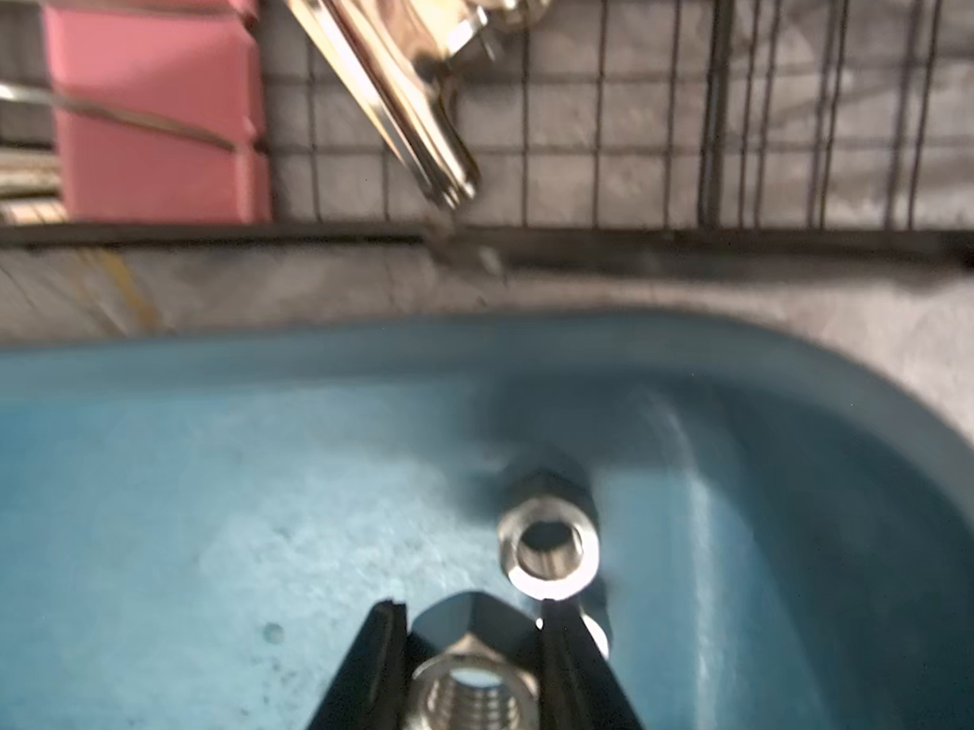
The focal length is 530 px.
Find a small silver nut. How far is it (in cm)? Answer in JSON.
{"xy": [547, 531], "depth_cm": 12.2}
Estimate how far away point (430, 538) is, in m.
0.126
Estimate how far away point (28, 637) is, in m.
0.138
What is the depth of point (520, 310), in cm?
11.9
